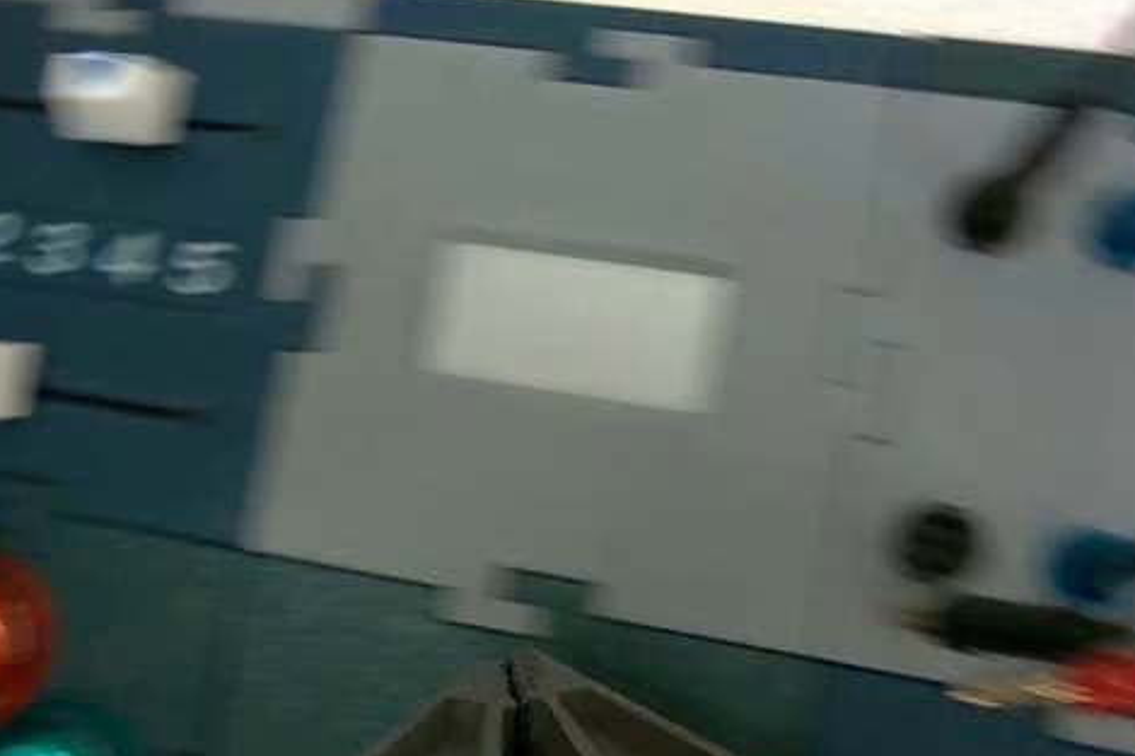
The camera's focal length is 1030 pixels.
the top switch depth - 18 cm
